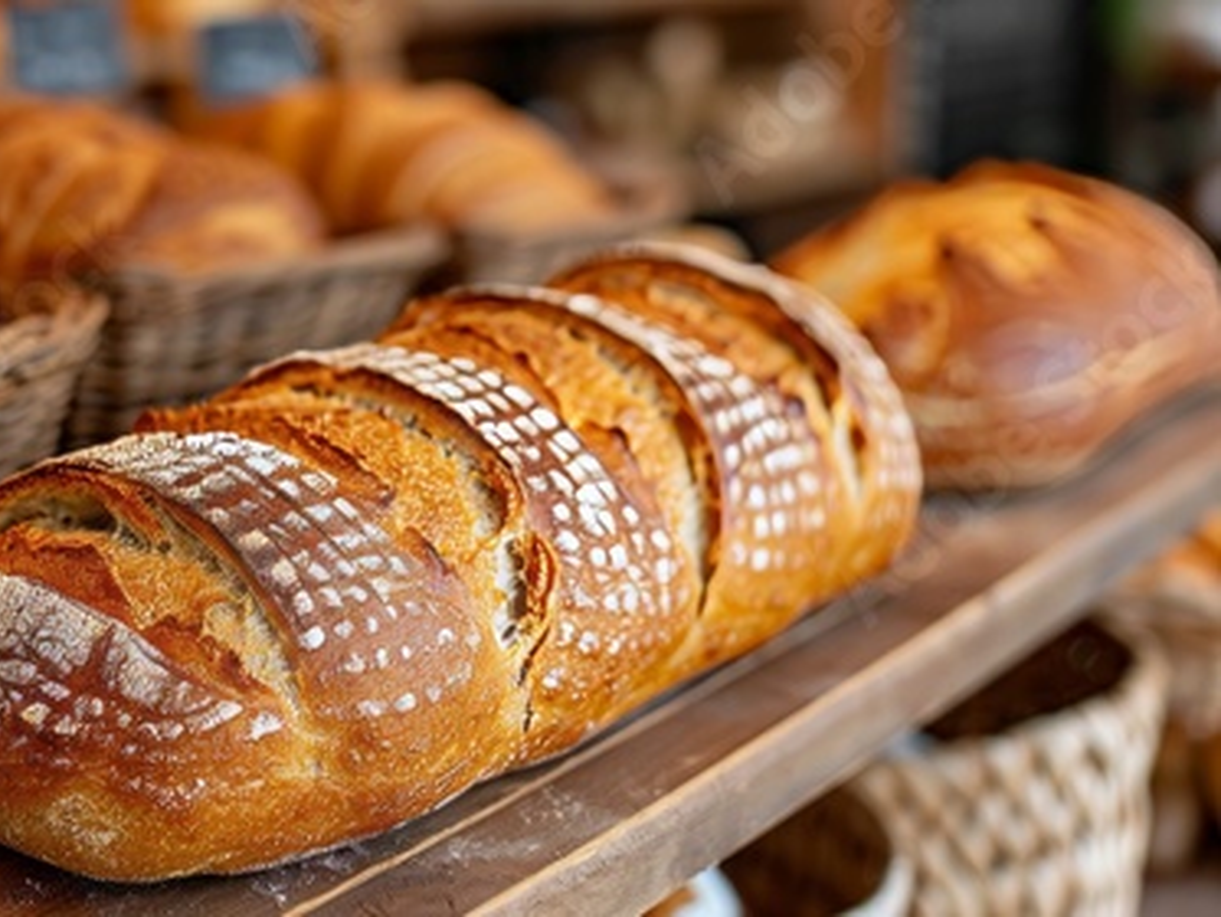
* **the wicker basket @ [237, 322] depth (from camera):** 108.6 cm.
